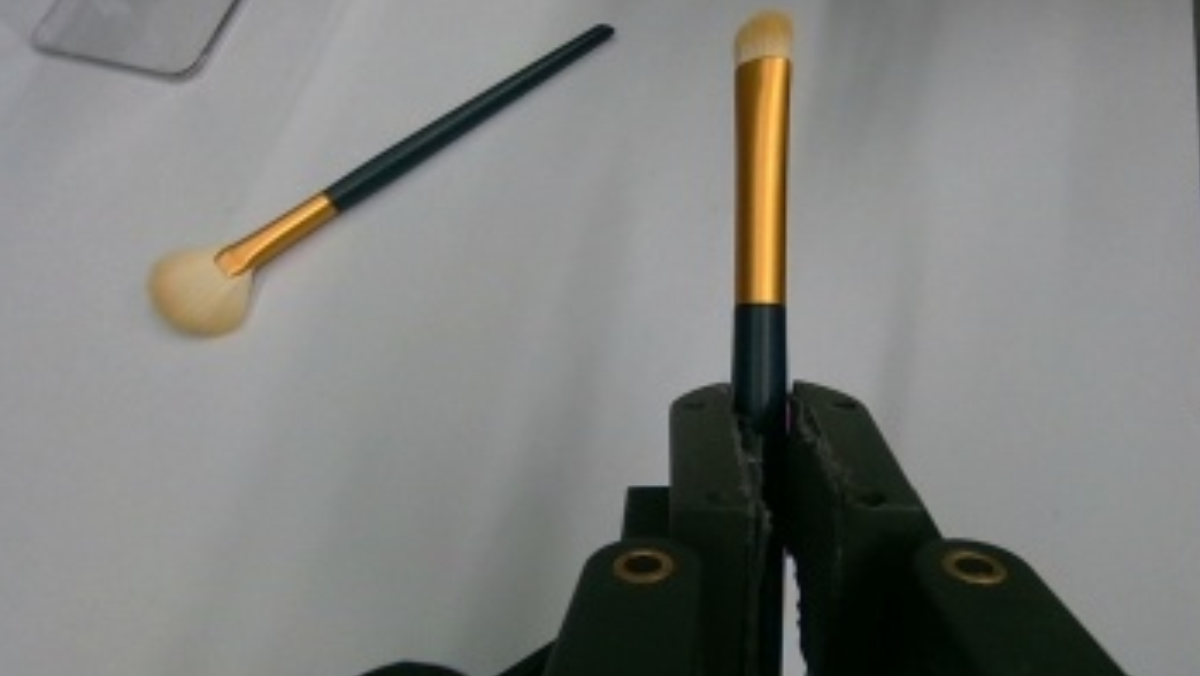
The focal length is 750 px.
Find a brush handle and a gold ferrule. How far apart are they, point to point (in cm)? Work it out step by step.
Brush handle: at (429, 139), depth ≈ 23.0 cm
Gold ferrule: at (763, 74), depth ≈ 9.1 cm
Gap across the image ≈ 9.9 cm
Depth gap = 23.0 - 9.1 = 13.9 cm
Straight-line distance = √(gap across the image² + depth gap²) = √(9.9² + 13.9²) = 17.1 cm
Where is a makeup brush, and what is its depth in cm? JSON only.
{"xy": [201, 277], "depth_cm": 20.5}
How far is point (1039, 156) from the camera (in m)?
0.241
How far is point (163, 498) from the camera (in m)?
0.195
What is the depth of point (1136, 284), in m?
0.226
